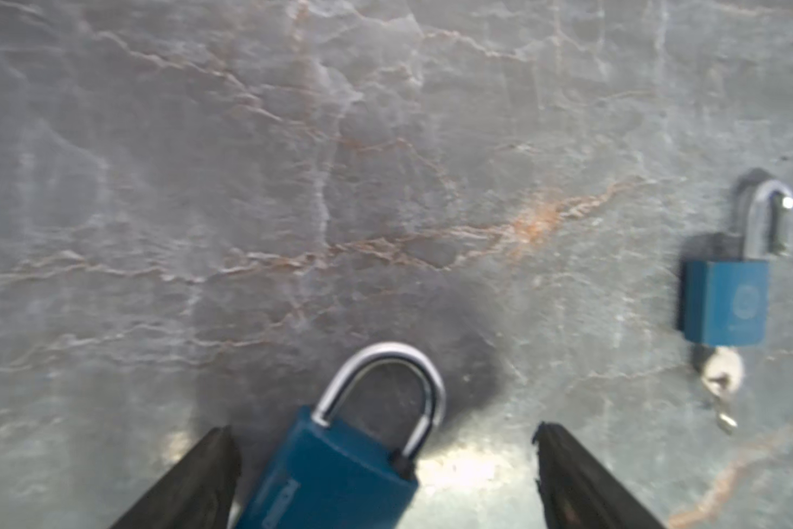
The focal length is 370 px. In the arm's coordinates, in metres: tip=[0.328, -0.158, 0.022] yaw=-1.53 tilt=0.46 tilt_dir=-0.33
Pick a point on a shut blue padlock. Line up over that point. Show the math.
Shut blue padlock: at (326, 490)
Going straight down, the gripper lands at: (376, 453)
Gap right in the picture ≈ -0.013 m
Gap up in the picture ≈ -0.006 m
Picture right, in the arm's axes = (cos(yaw), sin(yaw)) = (cos(-1.53), sin(-1.53)) = (0.041, -0.999)
Picture up, in the arm's axes = (-sin(yaw), cos(yaw)) = (0.999, 0.041)
Move = gap right × picture right + gap up × picture up = -0.013 × (0.041, -0.999) + (-0.006) × (0.999, 0.041) = (-0.007, 0.013) m
Target = tip + move = (0.328, -0.158) + (-0.007, 0.013) = (0.321, -0.145) m
Length of the move = √((-0.007)² + 0.013²) = 0.015 m
Lined up to begin with (within 0.02 m)? 0.015 < 0.02, so yes
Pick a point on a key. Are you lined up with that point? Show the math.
Key: at (721, 375)
Going straight down, the gripper lands at: (376, 453)
Gap right in the picture ≈ 0.114 m
Gap up in the picture ≈ 0.009 m
Picture right, in the arm's axes = (cos(yaw), sin(yaw)) = (cos(-1.53), sin(-1.53)) = (0.041, -0.999)
Picture up, in the arm's axes = (-sin(yaw), cos(yaw)) = (0.999, 0.041)
Move = gap right × picture right + gap up × picture up = 0.114 × (0.041, -0.999) + 0.009 × (0.999, 0.041) = (0.014, -0.114) m
Target = tip + move = (0.328, -0.158) + (0.014, -0.114) = (0.342, -0.272) m
Length of the move = √(0.014² + (-0.114)²) = 0.115 m
Lined up (within 0.02 m)? 0.115 ≥ 0.02, so no
